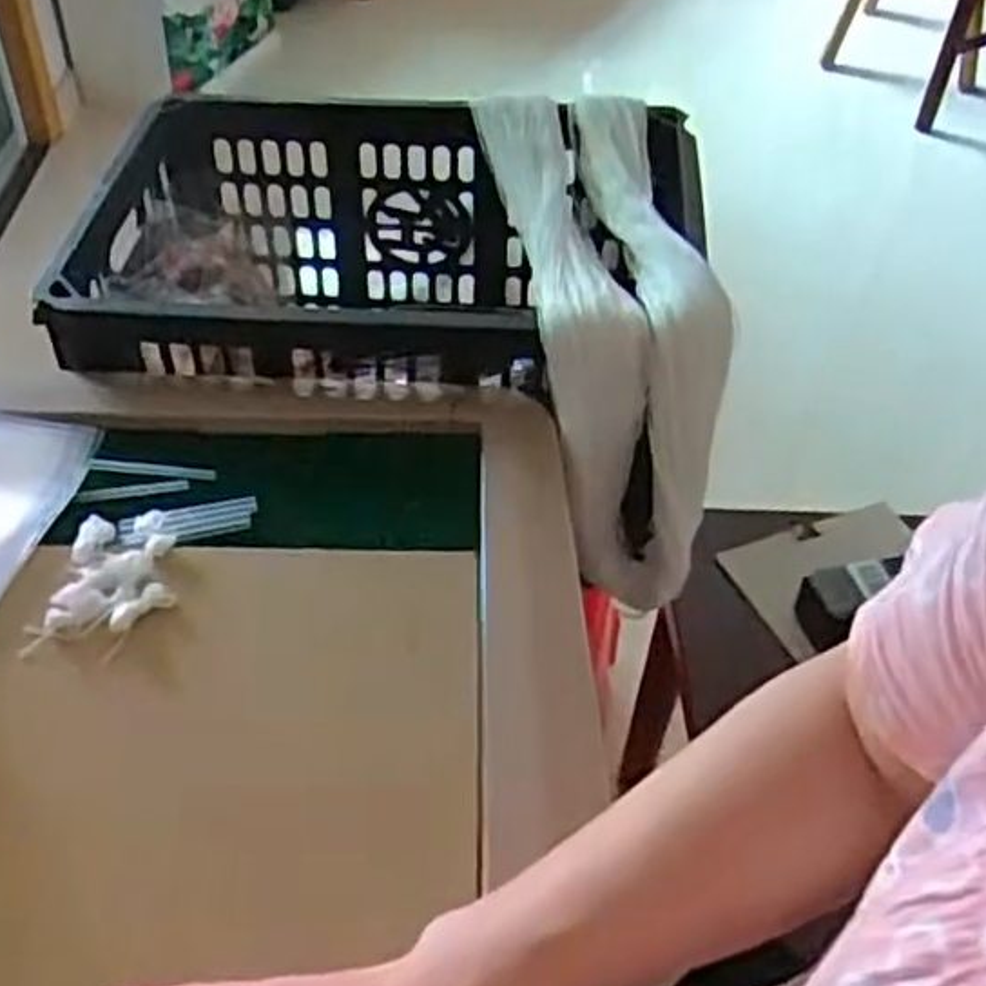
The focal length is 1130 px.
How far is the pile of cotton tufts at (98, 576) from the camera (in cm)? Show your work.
Endpoints: (160, 512), (21, 657)
Real size ≈ 10.8 cm
Size in the image = √((160 - 21)² + (657 - 512)²) = 201 px
Depth = focal length · real size / size in the image = 1130 · 10.8 / 201 = 60.7 cm
